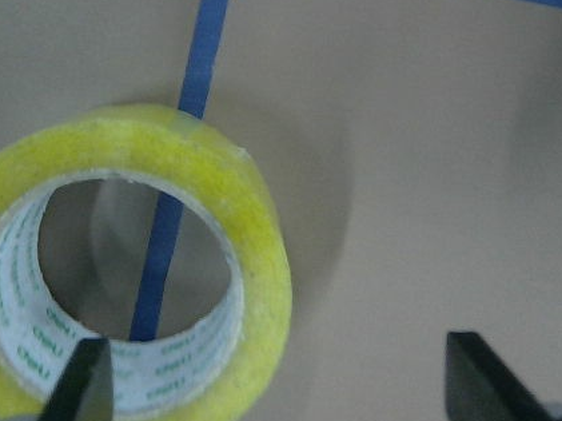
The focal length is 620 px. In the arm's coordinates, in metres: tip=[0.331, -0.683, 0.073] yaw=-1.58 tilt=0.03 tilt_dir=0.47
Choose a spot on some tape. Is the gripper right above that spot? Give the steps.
Tape: pixel (187, 384)
Where the gripper would land: (271, 318)
Gap right in the picture ≈ -0.027 m
Gap up in the picture ≈ -0.023 m
Picture right, in the arm's axes = (cos(yaw), sin(yaw)) = (cos(-1.58), sin(-1.58)) = (-0.009, -1.000)
Picture up, in the arm's axes = (-sin(yaw), cos(yaw)) = (1.000, -0.009)
Move = gap right × picture right + gap up × picture up = -0.027 × (-0.009, -1.000) + (-0.023) × (1.000, -0.009) = (-0.023, 0.027) m
Target = tip + move = (0.331, -0.683) + (-0.023, 0.027) = (0.308, -0.656) m
Length of the move = √((-0.023)² + 0.027²) = 0.035 m
Lined up (within 0.02 m)? 0.035 ≥ 0.02, so no
